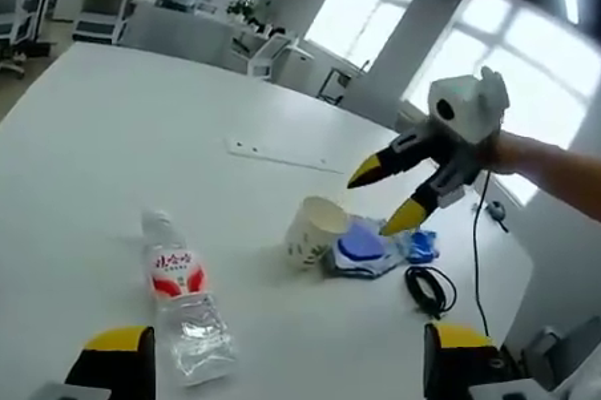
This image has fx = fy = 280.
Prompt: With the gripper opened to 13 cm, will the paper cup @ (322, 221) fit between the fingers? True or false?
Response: True.

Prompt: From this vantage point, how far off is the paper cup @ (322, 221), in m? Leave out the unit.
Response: 0.332

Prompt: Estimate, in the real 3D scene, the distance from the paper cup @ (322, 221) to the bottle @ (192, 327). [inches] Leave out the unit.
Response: 7.6

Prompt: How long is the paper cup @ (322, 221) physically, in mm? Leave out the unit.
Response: 96

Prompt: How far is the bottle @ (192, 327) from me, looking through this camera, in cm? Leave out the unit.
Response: 20.2

